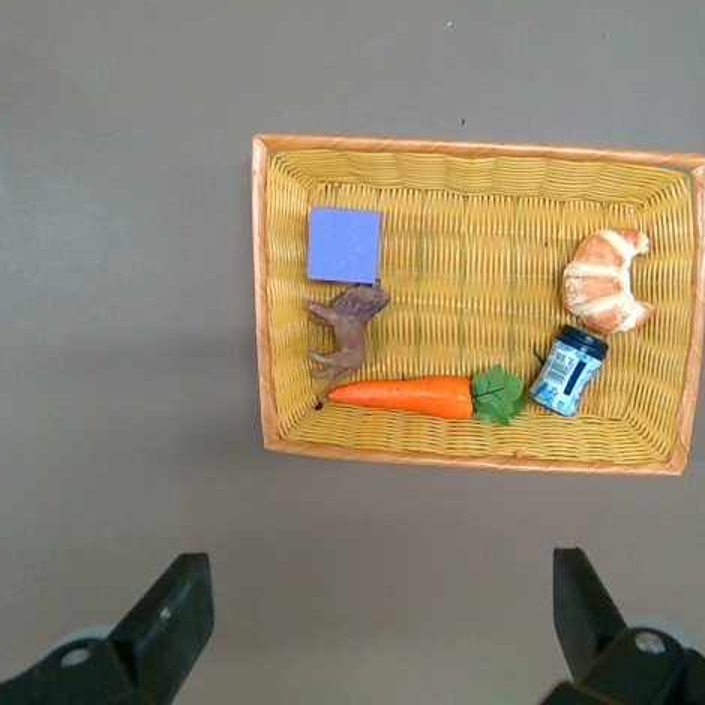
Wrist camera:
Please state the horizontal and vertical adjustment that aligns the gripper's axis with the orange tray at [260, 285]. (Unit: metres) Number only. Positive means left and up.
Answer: [+0.128, +0.073]
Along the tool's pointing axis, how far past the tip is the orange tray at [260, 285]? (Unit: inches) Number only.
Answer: 13.9
